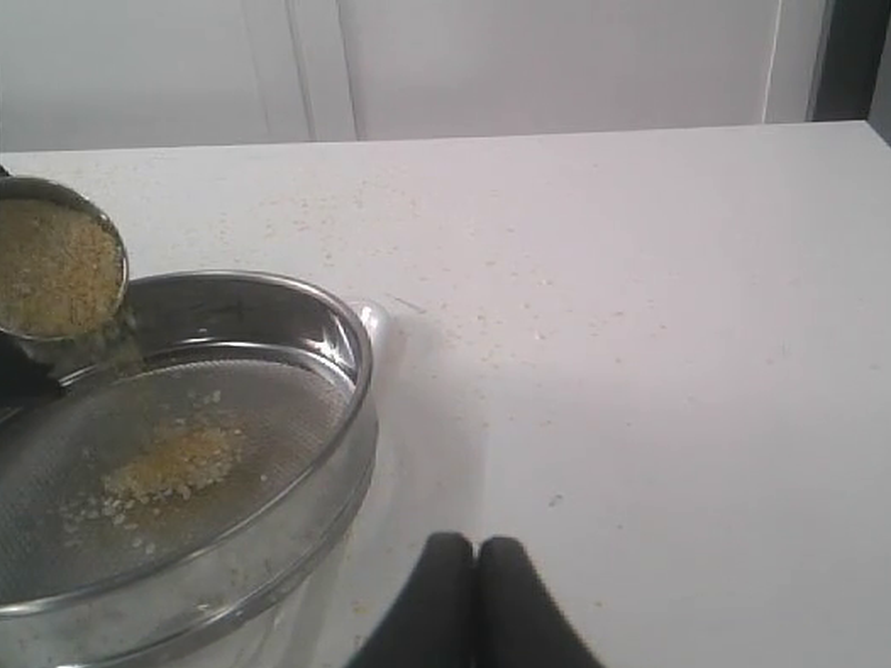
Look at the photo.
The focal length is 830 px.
- TCP to the small steel cup at <38, 261> along tool axis (cm): 20.5
- the small steel cup at <38, 261> lateral offset from jaws (cm; count right as positive): -15.8
